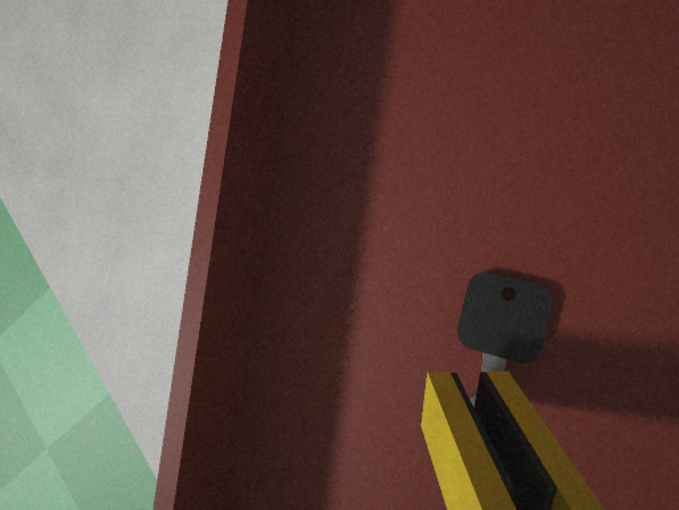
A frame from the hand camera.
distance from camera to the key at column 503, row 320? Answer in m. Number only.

0.112

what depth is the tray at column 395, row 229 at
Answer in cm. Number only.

12.4

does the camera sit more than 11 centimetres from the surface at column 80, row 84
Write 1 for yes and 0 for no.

1

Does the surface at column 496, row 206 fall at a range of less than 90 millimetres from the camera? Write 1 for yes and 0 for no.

0

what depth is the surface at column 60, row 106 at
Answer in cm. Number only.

16.5

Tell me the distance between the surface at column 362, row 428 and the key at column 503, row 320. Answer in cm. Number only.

5.2

